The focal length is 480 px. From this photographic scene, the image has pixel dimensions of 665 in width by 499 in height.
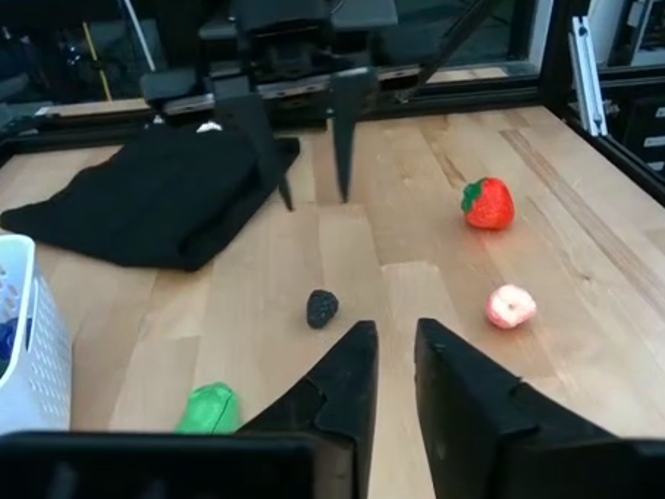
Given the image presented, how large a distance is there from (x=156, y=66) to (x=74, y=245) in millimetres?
579

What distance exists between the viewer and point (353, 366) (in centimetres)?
8.0

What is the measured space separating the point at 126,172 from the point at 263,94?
0.919 ft

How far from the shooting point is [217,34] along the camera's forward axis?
849 mm

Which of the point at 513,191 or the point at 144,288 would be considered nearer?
the point at 144,288

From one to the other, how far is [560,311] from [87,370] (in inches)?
13.19

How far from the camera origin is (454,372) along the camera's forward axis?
0.251ft

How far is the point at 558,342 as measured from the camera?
316 millimetres

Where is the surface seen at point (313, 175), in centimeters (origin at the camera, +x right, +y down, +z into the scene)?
(-2.1, -8.2, 52.9)

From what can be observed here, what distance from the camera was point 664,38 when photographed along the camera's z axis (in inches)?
118.78

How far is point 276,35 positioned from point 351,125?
68mm

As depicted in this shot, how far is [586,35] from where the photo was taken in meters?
0.571

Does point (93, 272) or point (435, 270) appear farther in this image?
point (93, 272)

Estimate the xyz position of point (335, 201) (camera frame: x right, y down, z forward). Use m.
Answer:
(0.003, -0.048, 0.483)

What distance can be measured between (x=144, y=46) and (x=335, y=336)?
0.750m

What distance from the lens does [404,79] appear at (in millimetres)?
338

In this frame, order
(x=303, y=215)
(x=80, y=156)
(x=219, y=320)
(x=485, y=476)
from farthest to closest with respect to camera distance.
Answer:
(x=80, y=156), (x=303, y=215), (x=219, y=320), (x=485, y=476)

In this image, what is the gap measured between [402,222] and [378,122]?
23.6cm

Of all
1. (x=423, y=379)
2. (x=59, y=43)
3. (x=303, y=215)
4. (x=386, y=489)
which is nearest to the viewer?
(x=423, y=379)

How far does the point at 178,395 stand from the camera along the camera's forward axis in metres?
0.306

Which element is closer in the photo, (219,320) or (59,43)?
(219,320)

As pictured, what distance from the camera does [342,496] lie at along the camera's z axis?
0.161ft

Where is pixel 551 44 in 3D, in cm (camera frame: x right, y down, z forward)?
(28.3, -26.5, 60.3)
